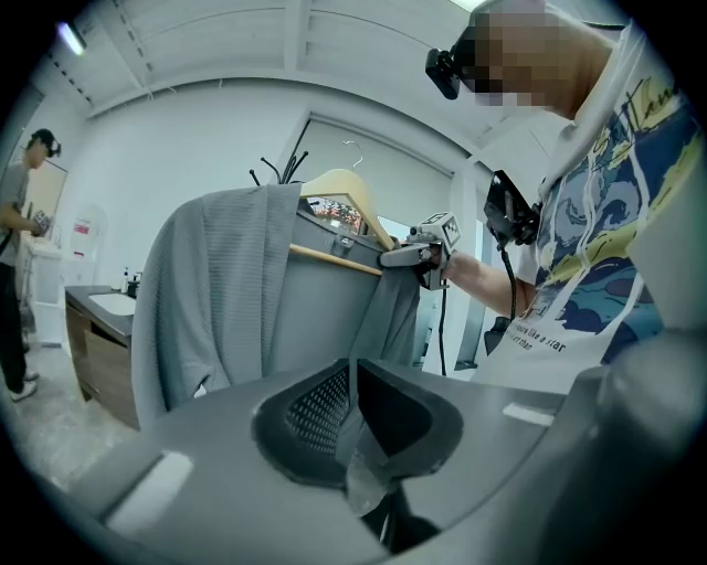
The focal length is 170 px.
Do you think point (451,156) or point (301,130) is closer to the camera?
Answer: point (301,130)
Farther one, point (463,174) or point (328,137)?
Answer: point (463,174)
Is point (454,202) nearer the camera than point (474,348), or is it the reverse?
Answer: point (454,202)
